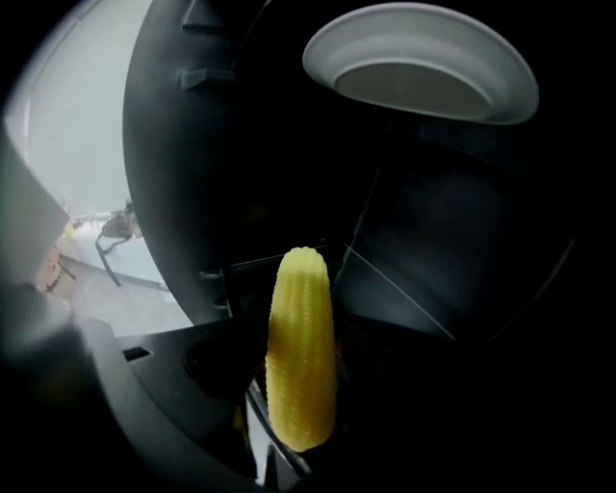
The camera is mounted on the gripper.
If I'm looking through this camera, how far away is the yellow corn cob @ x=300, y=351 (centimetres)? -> 7.8 centimetres from the camera.
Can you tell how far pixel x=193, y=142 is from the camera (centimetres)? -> Maybe 9.0 centimetres.
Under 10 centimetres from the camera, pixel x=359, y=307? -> No.
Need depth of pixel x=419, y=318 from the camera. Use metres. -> Its depth is about 0.180 metres.
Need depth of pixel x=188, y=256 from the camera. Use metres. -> Maybe 0.142 metres.
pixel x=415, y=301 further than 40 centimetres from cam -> No.
